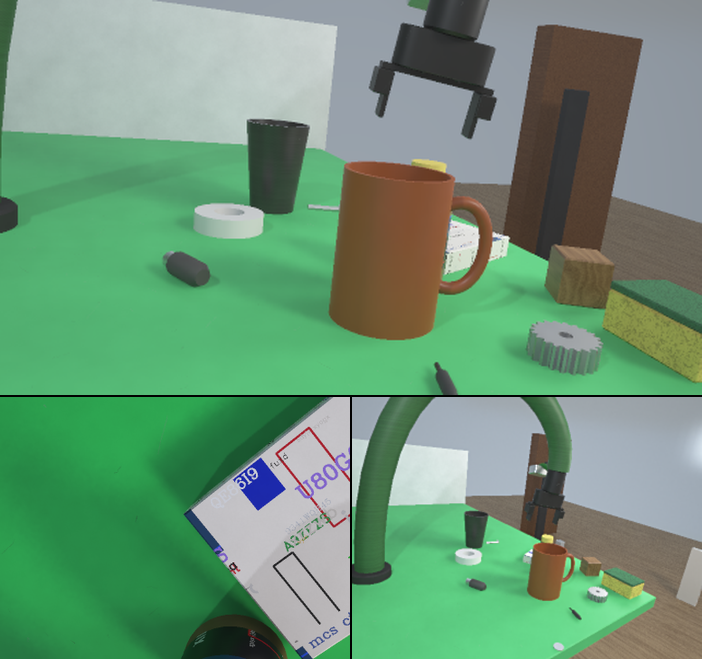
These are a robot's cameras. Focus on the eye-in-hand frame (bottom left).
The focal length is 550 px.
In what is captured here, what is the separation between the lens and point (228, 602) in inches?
10.31

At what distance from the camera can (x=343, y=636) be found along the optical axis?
232 millimetres

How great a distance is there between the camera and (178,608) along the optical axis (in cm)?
26.7

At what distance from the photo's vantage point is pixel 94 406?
9.97 inches

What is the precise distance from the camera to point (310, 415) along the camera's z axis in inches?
8.48

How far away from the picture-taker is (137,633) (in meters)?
0.27

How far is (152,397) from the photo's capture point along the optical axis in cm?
24.7

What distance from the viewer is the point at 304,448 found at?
8.60 inches

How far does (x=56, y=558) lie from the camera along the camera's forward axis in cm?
27.3
